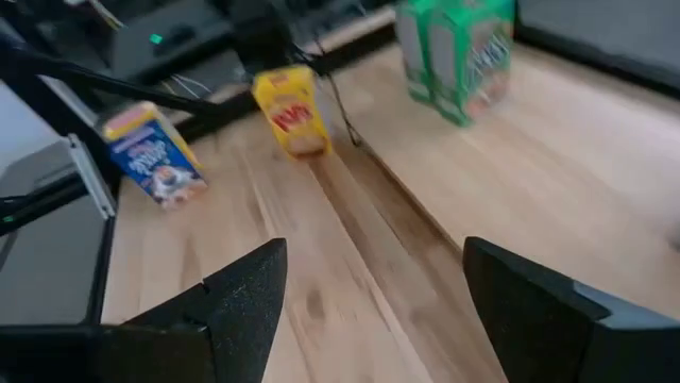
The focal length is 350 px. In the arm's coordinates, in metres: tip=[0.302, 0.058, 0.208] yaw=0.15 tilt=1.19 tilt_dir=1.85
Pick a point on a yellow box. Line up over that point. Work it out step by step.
Yellow box: pixel (289, 106)
Going straight down, the gripper lands: below the image
Offset right in the image ≈ -0.136 m
Offset up in the image ≈ 0.347 m
Image right, in the arm's axes = (cos(yaw), sin(yaw)) = (cos(0.15), sin(0.15)) = (0.989, 0.149)
Image up, in the arm's axes = (-sin(yaw), cos(yaw)) = (-0.149, 0.989)
Move = offset right × image right + offset up × image up = -0.136 × (0.989, 0.149) + 0.347 × (-0.149, 0.989) = (-0.186, 0.323) m
New position = tip + move = (0.302, 0.058) + (-0.186, 0.323) = (0.116, 0.381) m
Length of the move = √((-0.186)² + 0.323²) = 0.373 m
Already lined up (within 0.02 m)? 0.373 ≥ 0.02, so no
